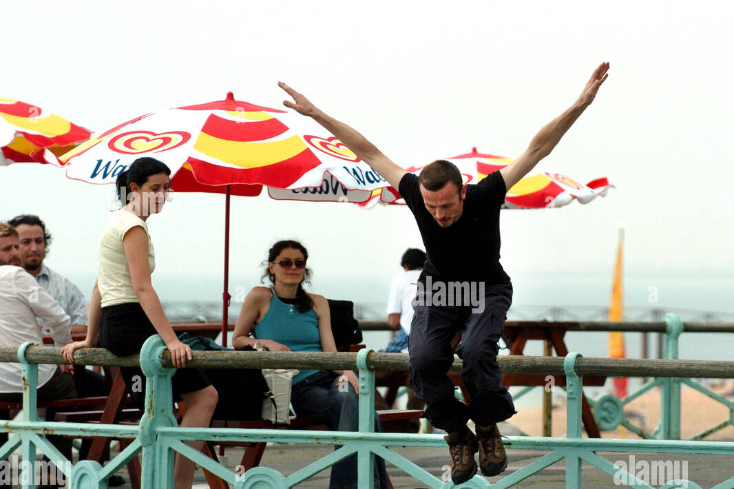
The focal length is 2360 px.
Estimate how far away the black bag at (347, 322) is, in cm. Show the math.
Edges: (336, 300), (348, 351)
Real span ≈ 32.7 cm
Apparent span = sqrt((348 - 336)^2 + (351 - 300)^2) = 52 px
Depth = focal length * real span / apparent span = 2360 * 32.7 / 52 = 1484.1 cm
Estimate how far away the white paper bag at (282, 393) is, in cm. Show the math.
Edges: (280, 369), (278, 424)
Real span ≈ 29.3 cm
Apparent span = sqrt((280 - 278)^2 + (424 - 369)^2) = 55 px
Depth = focal length * real span / apparent span = 2360 * 29.3 / 55 = 1257.2 cm
